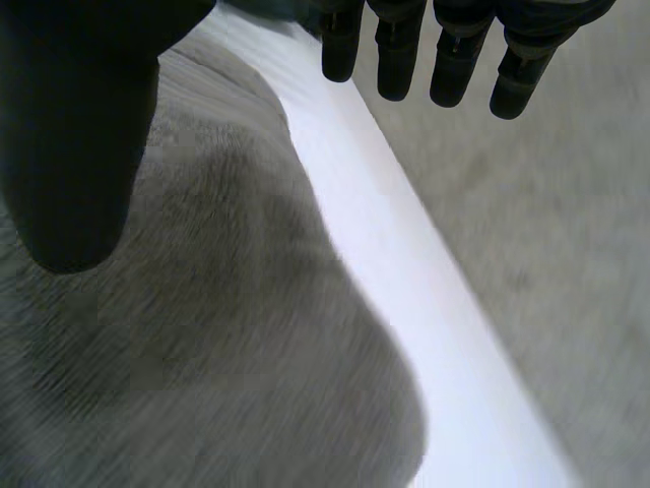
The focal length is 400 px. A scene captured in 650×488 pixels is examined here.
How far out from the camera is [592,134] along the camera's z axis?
21.32 inches

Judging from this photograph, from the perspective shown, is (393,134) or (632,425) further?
(393,134)

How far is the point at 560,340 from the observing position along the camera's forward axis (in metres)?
0.55

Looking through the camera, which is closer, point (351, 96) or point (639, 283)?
point (639, 283)

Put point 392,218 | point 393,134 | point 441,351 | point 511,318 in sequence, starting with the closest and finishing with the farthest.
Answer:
point 441,351
point 392,218
point 511,318
point 393,134

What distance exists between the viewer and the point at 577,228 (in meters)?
0.55

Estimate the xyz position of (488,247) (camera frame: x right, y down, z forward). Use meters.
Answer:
(0.255, 0.011, 0.612)

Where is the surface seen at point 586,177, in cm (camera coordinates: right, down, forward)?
(36.4, -8.7, 54.4)

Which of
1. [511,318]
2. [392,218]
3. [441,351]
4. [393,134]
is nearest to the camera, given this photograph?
[441,351]

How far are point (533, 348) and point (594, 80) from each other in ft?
1.25

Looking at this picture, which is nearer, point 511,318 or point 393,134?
point 511,318

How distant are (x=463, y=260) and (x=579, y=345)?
19.2 centimetres

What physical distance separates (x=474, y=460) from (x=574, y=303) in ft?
1.07

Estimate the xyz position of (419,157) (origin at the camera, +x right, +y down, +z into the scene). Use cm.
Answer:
(16.6, -14.1, 67.7)

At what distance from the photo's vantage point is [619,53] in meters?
0.53

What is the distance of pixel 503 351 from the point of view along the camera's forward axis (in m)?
0.59

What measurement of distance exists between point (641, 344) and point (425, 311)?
320 mm

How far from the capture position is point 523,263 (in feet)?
1.91

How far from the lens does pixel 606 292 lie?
52.6cm

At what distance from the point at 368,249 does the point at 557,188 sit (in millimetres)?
352

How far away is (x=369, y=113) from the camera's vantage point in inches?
28.42

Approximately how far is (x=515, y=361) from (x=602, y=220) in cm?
23.1

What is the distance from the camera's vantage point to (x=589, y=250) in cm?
53.9
